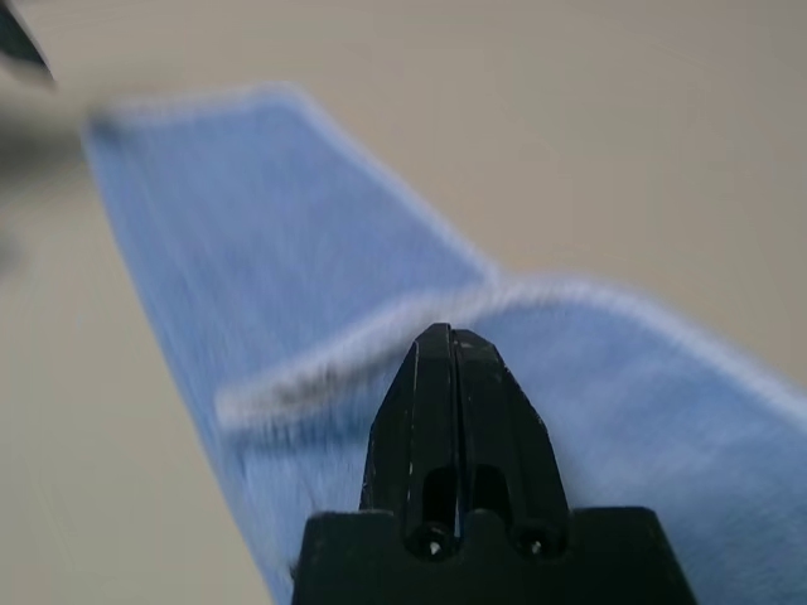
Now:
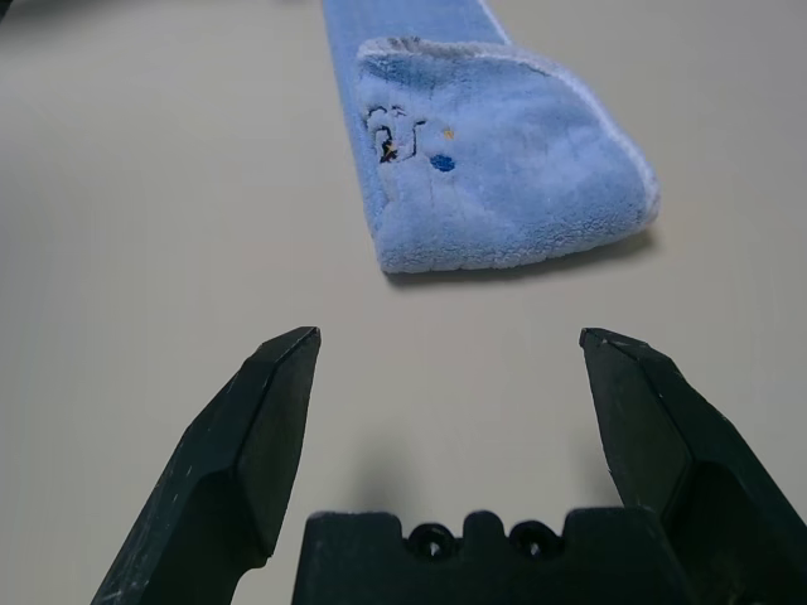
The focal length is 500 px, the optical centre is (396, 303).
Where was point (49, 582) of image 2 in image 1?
out of view
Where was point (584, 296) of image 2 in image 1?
hidden
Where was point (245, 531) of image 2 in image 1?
on the gripper
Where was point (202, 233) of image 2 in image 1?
out of view
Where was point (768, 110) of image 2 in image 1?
[607, 151]
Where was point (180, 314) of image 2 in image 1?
out of view
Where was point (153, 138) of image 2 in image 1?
out of view
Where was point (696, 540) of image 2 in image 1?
on the gripper
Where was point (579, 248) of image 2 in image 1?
hidden
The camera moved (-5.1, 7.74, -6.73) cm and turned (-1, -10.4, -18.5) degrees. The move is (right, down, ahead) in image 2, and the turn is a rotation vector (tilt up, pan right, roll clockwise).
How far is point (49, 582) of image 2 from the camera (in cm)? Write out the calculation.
Match in image 1: out of view, so can't triangulate
Estimated depth ≈ 14.0 cm
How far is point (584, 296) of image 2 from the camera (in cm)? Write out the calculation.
Match in image 1: hidden, so can't triangulate
Estimated depth ≈ 20.2 cm
